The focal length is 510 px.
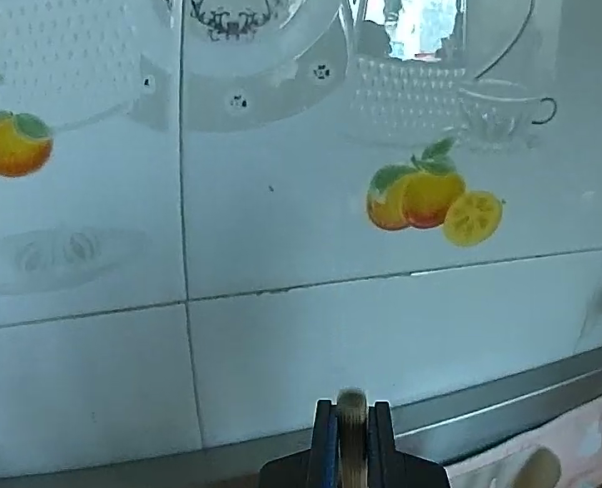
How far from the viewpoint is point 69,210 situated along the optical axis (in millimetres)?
225

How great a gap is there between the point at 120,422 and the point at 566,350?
0.364 meters

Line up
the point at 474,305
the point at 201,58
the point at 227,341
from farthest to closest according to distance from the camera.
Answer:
the point at 474,305 → the point at 227,341 → the point at 201,58

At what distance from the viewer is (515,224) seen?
0.321 metres

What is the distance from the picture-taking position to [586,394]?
15.57 inches

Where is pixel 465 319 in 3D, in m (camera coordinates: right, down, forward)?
(0.113, 0.052, 0.339)

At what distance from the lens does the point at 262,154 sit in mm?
247

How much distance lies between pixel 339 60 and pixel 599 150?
0.213 metres

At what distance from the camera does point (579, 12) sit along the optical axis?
10.66 inches

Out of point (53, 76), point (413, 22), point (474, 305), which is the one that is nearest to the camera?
point (53, 76)

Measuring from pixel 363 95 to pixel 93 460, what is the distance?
0.873ft

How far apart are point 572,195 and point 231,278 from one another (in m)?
0.244

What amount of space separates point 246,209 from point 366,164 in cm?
6.7

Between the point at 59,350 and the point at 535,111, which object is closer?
the point at 59,350

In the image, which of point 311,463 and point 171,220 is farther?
point 171,220

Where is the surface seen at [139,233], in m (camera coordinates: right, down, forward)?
(-0.079, -0.006, 0.241)

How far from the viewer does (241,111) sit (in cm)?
23.5

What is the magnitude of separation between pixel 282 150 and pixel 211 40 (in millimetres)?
65

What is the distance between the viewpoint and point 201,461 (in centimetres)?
29.8

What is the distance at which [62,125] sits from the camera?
0.686ft

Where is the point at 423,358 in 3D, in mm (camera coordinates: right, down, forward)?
(84, 79, 341)

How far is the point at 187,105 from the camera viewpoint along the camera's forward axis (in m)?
0.226
